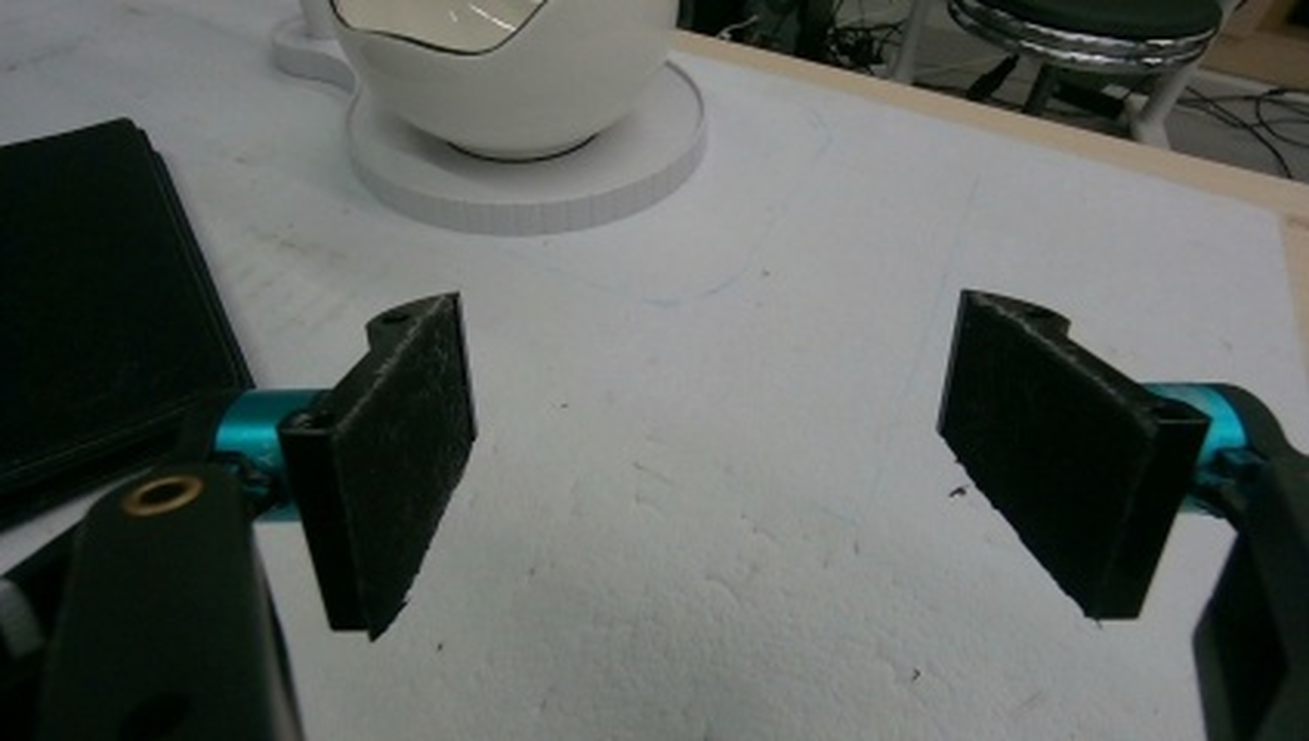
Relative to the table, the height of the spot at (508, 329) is 0.0 centimetres.
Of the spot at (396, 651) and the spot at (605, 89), the spot at (396, 651) is lower.
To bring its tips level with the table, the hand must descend 7.8 centimetres.
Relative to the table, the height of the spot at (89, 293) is 1.6 centimetres.
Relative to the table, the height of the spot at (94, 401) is 1.6 centimetres.
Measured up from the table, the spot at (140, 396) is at 1.6 centimetres.
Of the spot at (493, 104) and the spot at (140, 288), the spot at (140, 288) is lower.
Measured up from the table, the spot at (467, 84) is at 5.8 centimetres.
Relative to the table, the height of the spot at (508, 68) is 6.4 centimetres.
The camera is 16.6 centimetres above the table.
